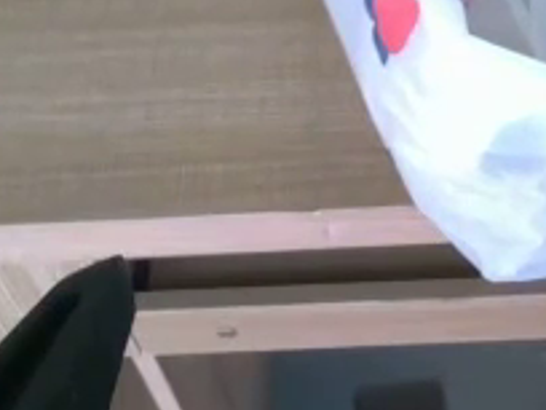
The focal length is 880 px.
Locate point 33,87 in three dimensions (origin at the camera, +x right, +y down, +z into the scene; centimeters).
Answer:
(-12.1, -5.8, 48.7)

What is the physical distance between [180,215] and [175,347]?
5.58 inches

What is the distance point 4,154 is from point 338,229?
16.8 cm

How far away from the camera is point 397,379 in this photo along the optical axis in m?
1.118

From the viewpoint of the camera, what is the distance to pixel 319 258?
0.514 meters

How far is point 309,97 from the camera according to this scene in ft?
1.521

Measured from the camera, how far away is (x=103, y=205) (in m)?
0.429

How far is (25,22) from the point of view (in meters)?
0.523

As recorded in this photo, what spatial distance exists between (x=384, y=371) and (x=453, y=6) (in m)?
0.858

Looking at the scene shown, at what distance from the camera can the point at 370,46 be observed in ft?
1.159

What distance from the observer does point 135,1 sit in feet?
1.731

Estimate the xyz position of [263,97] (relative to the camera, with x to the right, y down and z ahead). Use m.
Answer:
(-0.004, -0.052, 0.466)

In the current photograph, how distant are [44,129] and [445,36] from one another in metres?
0.228

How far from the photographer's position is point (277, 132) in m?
0.450

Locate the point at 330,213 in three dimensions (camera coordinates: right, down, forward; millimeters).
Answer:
(27, 5, 416)

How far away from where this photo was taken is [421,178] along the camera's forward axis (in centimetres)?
35.7

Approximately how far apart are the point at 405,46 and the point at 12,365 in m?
0.256

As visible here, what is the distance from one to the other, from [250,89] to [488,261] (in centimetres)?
17.0
